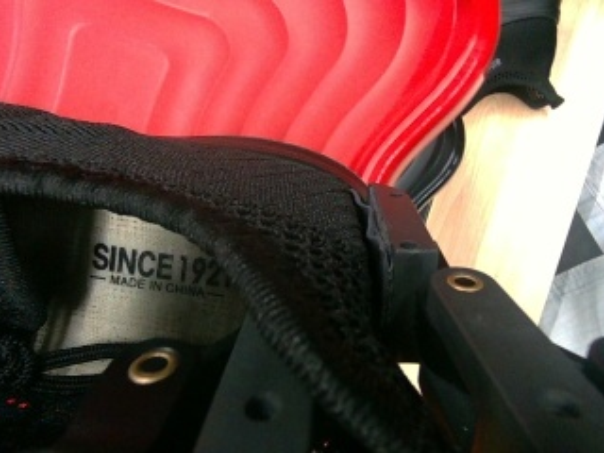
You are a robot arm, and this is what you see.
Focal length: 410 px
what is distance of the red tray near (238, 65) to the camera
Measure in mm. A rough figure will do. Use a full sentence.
The z-distance from the camera to the red tray near (238, 65) is 180 millimeters.
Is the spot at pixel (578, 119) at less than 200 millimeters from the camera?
Nope
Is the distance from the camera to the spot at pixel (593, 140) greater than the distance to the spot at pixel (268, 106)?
Yep
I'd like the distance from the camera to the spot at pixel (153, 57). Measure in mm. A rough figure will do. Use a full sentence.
The depth of the spot at pixel (153, 57) is 173 millimeters.
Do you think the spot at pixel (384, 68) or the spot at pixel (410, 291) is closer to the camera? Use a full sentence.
Weighing the spot at pixel (384, 68) against the spot at pixel (410, 291) for camera distance, the nearer is the spot at pixel (410, 291).
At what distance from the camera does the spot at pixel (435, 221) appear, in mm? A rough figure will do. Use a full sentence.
Judging by eye, the spot at pixel (435, 221) is 480 millimeters from the camera.
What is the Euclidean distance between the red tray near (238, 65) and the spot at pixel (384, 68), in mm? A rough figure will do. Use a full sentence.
The red tray near (238, 65) and the spot at pixel (384, 68) are 67 millimeters apart.
